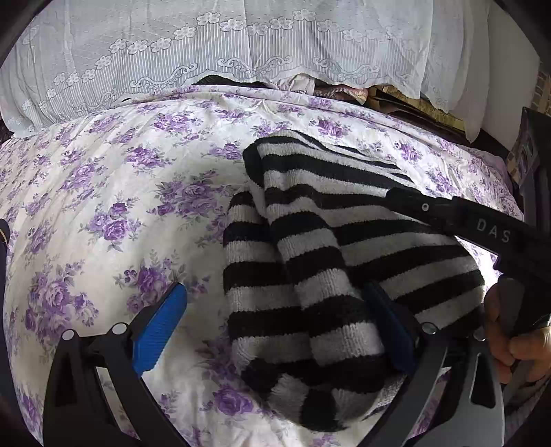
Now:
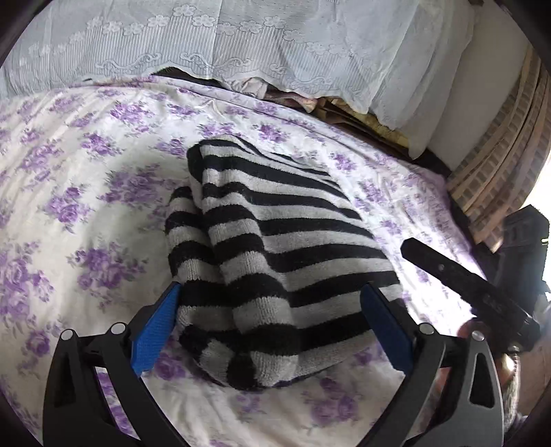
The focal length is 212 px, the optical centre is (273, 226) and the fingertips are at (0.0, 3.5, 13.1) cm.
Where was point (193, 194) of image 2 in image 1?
[254, 200]
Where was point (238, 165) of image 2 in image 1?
[302, 164]
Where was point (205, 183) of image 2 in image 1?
[267, 188]
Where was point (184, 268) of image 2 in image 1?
[247, 290]
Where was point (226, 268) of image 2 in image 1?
[303, 289]
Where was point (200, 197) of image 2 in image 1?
[264, 204]
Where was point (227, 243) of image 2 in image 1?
[302, 259]
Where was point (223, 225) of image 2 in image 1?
[295, 237]
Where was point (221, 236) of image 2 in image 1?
[295, 250]
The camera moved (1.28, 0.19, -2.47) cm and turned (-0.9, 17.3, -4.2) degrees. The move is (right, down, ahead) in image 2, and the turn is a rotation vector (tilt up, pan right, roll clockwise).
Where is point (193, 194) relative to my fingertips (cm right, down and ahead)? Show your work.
Same point in image 1: (254, 200)
Lens distortion: small
Corrected for the turn = (254, 200) rotated by (0.9, -17.3, 4.2) degrees = (188, 191)
Shift in x = 188 − 193 = -5 px, too small to triangulate
Depth by eye ≈ 15.3 cm
Right of the camera ≈ -6.1 cm
Down from the camera ≈ -2.5 cm
From the fingertips = (right, down, depth) − fingertips = (-6.1, -2.5, 15.3) − (0.0, 3.5, 13.1) = (-6.1, -6.0, 2.2) cm
Between the fingers? no
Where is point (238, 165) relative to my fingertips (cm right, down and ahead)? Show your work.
Same point in image 1: (302, 164)
Lens distortion: small
Corrected for the turn = (302, 164) rotated by (0.9, -17.3, 4.2) degrees = (242, 160)
Shift in y = 160 − 165 = -5 px, too small to triangulate
Depth by eye ≈ 16.9 cm
Right of the camera ≈ -2.9 cm
Down from the camera ≈ -5.0 cm
From the fingertips = (right, down, depth) − fingertips = (-2.9, -5.0, 16.9) − (0.0, 3.5, 13.1) = (-2.9, -8.5, 3.8) cm
Between the fingers? no
